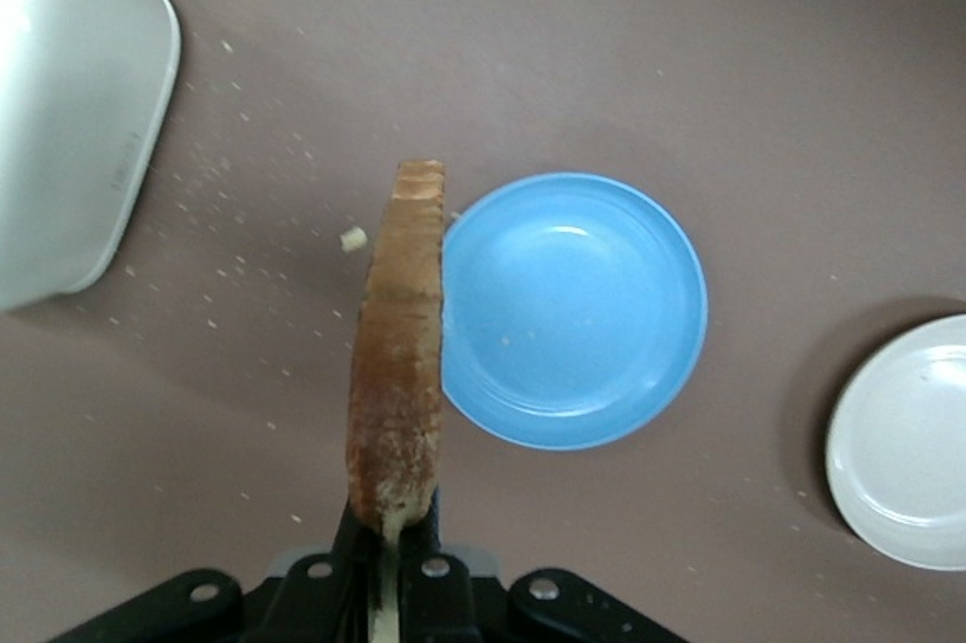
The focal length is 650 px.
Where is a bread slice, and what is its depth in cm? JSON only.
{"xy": [399, 351], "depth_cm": 13.8}
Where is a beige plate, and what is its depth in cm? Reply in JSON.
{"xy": [904, 440], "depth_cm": 48.7}
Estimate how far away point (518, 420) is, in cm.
48.2
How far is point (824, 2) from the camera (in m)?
0.438
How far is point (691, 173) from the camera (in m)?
0.460
